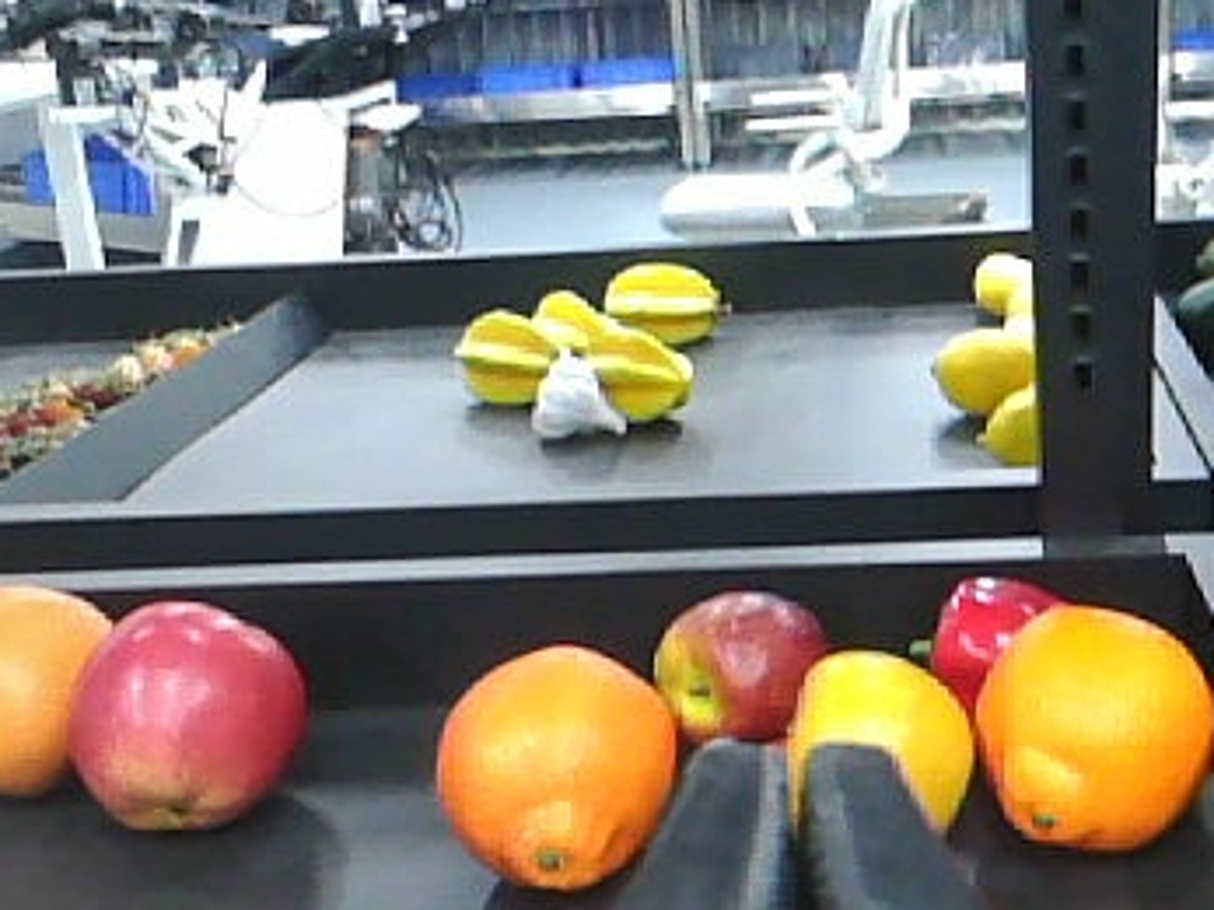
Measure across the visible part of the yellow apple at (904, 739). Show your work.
True span ≈ 7.0 cm
Edge pixels: (793, 721), (973, 751)
Apparent span = √((973 - 793)² + (751 - 721)²) = 182 px
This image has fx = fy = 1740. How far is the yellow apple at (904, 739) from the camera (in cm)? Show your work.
Distance = focal length × true span / apparent span = 1740 × 7.0 / 182 = 66.9 cm
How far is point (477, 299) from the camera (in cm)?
161.5
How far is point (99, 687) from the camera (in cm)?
72.1
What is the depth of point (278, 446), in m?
1.301
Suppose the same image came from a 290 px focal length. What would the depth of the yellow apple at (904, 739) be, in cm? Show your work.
Distance = focal length × true span / apparent span = 290 × 7.0 / 182 = 11.2 cm
